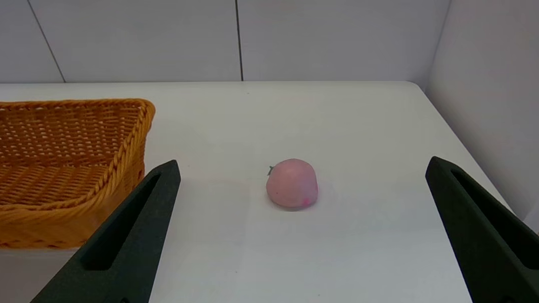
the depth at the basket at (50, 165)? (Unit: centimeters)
47.1

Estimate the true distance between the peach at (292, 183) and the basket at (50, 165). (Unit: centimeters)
36.1

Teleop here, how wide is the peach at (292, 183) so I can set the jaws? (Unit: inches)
2.5

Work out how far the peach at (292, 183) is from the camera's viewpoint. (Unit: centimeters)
38.1

